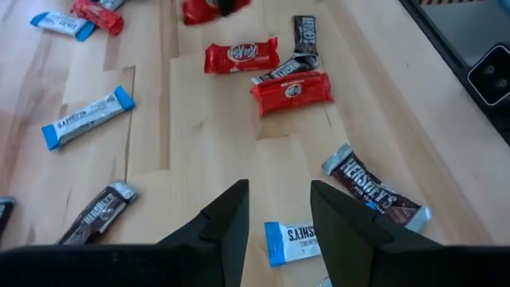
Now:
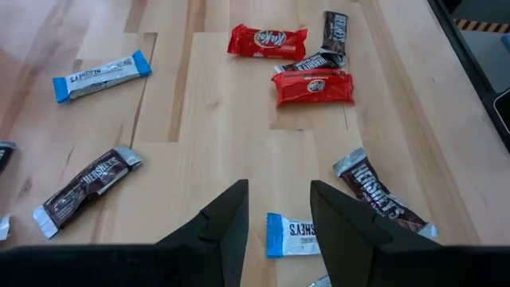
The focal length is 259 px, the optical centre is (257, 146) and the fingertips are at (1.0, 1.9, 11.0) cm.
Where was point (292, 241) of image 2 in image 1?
[292, 246]
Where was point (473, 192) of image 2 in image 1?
[462, 168]
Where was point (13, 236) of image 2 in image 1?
out of view
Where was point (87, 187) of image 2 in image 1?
[89, 227]
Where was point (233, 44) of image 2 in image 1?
[208, 64]
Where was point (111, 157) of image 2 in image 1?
[107, 194]
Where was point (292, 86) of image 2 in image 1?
[270, 95]
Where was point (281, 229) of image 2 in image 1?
[280, 236]
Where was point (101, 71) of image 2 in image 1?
[86, 112]
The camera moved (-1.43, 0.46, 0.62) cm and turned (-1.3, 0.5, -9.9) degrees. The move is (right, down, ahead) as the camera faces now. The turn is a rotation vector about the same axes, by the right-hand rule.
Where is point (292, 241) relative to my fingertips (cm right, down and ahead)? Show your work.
In image 1: (292, 246)
Lens distortion: small
Corrected for the turn = (292, 246) rotated by (1.3, -0.5, 9.9) degrees = (272, 244)
Parallax in x = 272 - 292 = -20 px
Pixels from centre = 272 - 257 = 15 px
Depth = (focal length * move right - pixels from centre * move ahead) / parallax = (259 * (-1.43) - 15 * 0.62) / (-20) = (-370.37 - 9.3) / (-20) = -379.67 / (-20) = 19.0 cm
Right of the camera = (x - centre x) * depth / focal length = (292 - 257) * 19.0 / 259 = 2.6 cm
Down from the camera = (y - centre y) * depth / focal length = (241 - 146) * 19.0 / 259 = 7.0 cm
From the fingertips = (right, down, depth) - fingertips = (2.6, 7.0, 19.0) - (1.0, 1.9, 11.0) = (1.6, 5.1, 8.0) cm
Would the fingertips close on that exact spot? no
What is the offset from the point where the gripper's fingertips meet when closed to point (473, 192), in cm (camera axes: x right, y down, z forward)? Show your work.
In image 1: (462, 168)
Lens distortion: small
Corrected for the turn = (462, 168) rotated by (1.3, -0.5, 9.9) degrees = (451, 196)
Parallax in x = 451 - 473 = -22 px
Pixels from centre = 451 - 257 = 194 px
Depth = (focal length * move right - pixels from centre * move ahead) / parallax = (259 * (-1.43) - 194 * 0.62) / (-22) = (-370.37 - 120.28) / (-22) = -490.65 / (-22) = 22.3 cm
Right of the camera ≈ 18.9 cm
Down from the camera ≈ 4.1 cm
From the fingertips = (right, down, depth) - fingertips = (18.9, 4.1, 22.3) - (1.0, 1.9, 11.0) = (17.9, 2.2, 11.3) cm
Would the fingertips close on that exact spot? no
